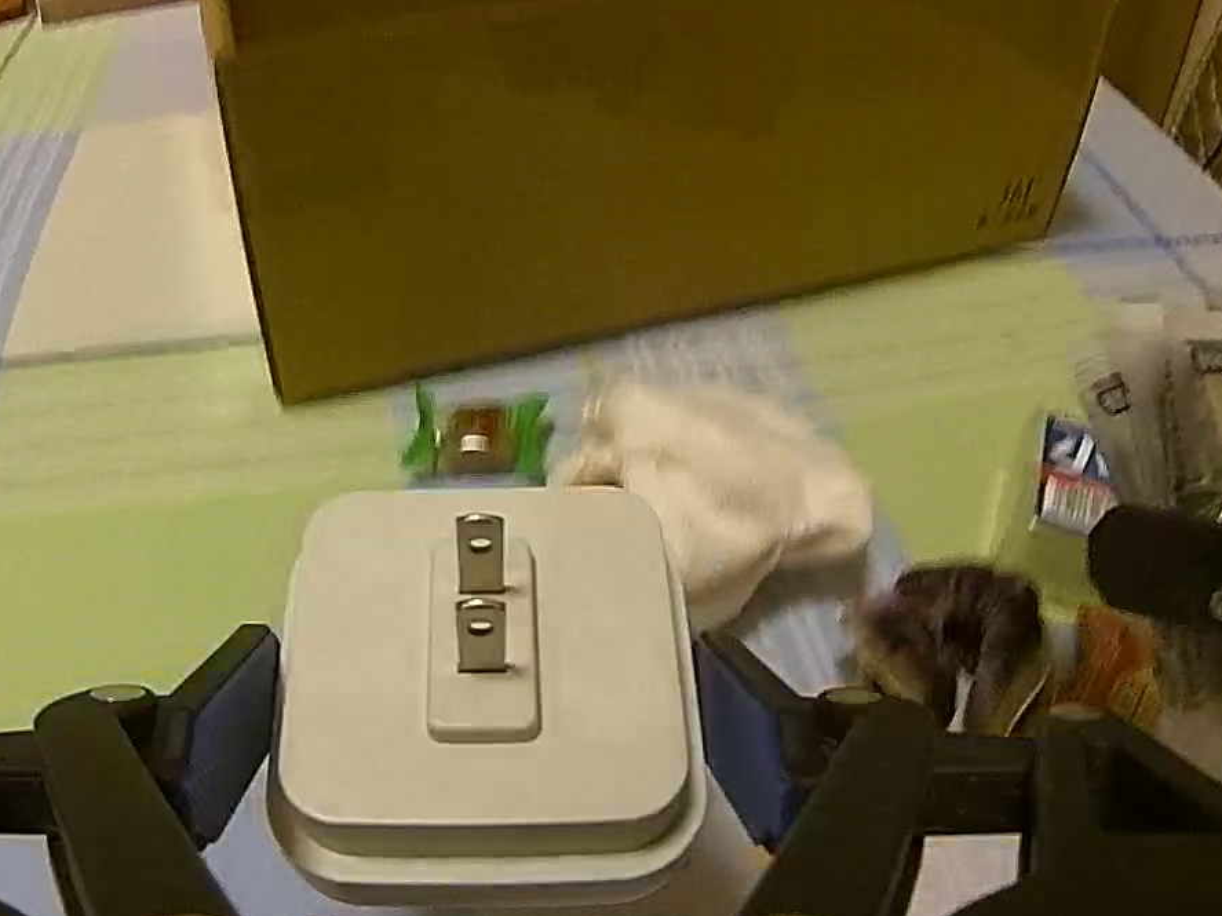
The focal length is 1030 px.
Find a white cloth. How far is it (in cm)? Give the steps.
Location: (748, 491)
Opposite edges: (618, 382), (793, 567)
Apparent span = √((793 − 618)² + (567 − 382)²) = 255 px
Real span ≈ 6.8 cm
Distance = focal length × real span / apparent span = 1030 × 6.8 / 255 = 27.5 cm
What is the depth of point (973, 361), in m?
0.359
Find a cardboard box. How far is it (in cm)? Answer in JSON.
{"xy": [542, 87], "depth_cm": 28.5}
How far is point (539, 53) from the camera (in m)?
0.276
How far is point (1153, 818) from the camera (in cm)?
7.3
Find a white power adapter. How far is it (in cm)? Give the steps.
Location: (488, 703)
Opposite edges: (281, 696), (695, 696)
Apparent span = 695 − 281 = 414 px
Real span ≈ 5.5 cm
Distance = focal length × real span / apparent span = 1030 × 5.5 / 414 = 13.7 cm
